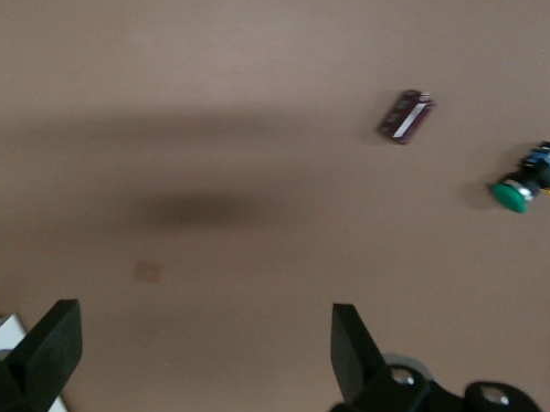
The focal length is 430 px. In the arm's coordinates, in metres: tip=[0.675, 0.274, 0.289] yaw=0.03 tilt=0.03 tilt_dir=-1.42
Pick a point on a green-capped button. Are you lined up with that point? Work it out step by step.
Green-capped button: at (528, 182)
Spot straight below the gripper: (224, 172)
Offset right in the image ≈ 0.310 m
Offset up in the image ≈ -0.010 m
Image right, in the arm's axes = (cos(yaw), sin(yaw)) = (cos(0.03), sin(0.03)) = (1.000, 0.030)
Image up, in the arm's axes = (-sin(yaw), cos(yaw)) = (-0.030, 1.000)
Move = offset right × image right + offset up × image up = 0.310 × (1.000, 0.030) + (-0.010) × (-0.030, 1.000) = (0.310, -0.001) m
New position = tip + move = (0.675, 0.274) + (0.310, -0.001) = (0.985, 0.273) m
Length of the move = √(0.310² + (-0.001)²) = 0.310 m
Lined up (within 0.02 m)? 0.310 ≥ 0.02, so no
